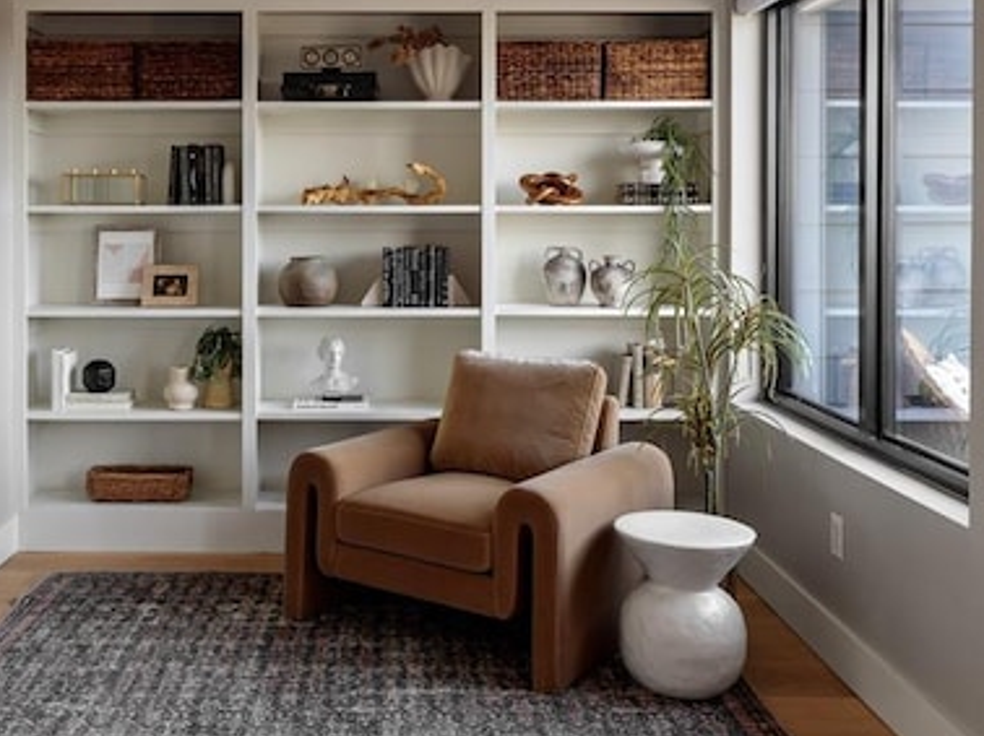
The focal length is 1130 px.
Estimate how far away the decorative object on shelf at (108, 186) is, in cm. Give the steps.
Edges: (61, 186), (146, 186)
Physical size ≈ 35.3 cm
Apparent size = 146 − 61 = 85 px
Distance = focal length × physical size / apparent size = 1130 × 35.3 / 85 = 469.3 cm
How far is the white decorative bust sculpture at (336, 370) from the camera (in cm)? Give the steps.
Edges: (336, 337), (336, 403)
Physical size ≈ 26.8 cm
Apparent size = 403 − 337 = 66 px
Distance = focal length × physical size / apparent size = 1130 × 26.8 / 66 = 458.8 cm
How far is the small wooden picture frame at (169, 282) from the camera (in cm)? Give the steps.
Edges: (142, 285), (198, 285)
Physical size ≈ 23.2 cm
Apparent size = 198 − 142 = 56 px
Distance = focal length × physical size / apparent size = 1130 × 23.2 / 56 = 468.1 cm
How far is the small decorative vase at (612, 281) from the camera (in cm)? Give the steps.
Edges: (612, 254), (612, 308)
Physical size ≈ 21.6 cm
Apparent size = 308 − 254 = 54 px
Distance = focal length × physical size / apparent size = 1130 × 21.6 / 54 = 452.0 cm
